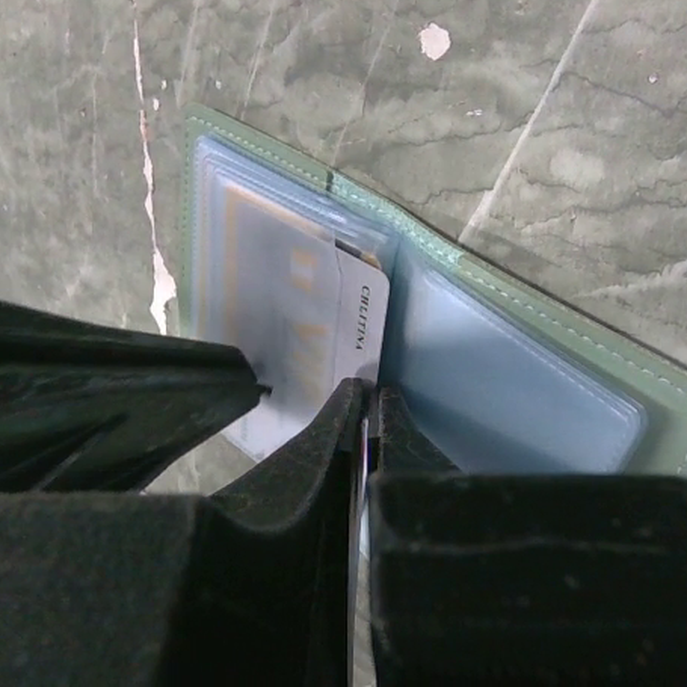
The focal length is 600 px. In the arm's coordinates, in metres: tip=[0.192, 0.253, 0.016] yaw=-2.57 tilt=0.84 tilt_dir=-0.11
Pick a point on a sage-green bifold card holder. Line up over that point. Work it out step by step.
Sage-green bifold card holder: at (311, 272)
Spot straight below the gripper: (395, 380)
Gap right in the image ≈ -0.026 m
Gap up in the image ≈ 0.025 m
Image right, in the arm's axes = (cos(yaw), sin(yaw)) = (cos(-2.57), sin(-2.57)) = (-0.841, -0.541)
Image up, in the arm's axes = (-sin(yaw), cos(yaw)) = (0.541, -0.841)
Move = gap right × image right + gap up × image up = -0.026 × (-0.841, -0.541) + 0.025 × (0.541, -0.841) = (0.035, -0.007) m
New position = tip + move = (0.192, 0.253) + (0.035, -0.007) = (0.227, 0.246) m
Length of the move = √(0.035² + (-0.007)²) = 0.036 m
Lined up already (within 0.02 m)? 0.036 ≥ 0.02, so no
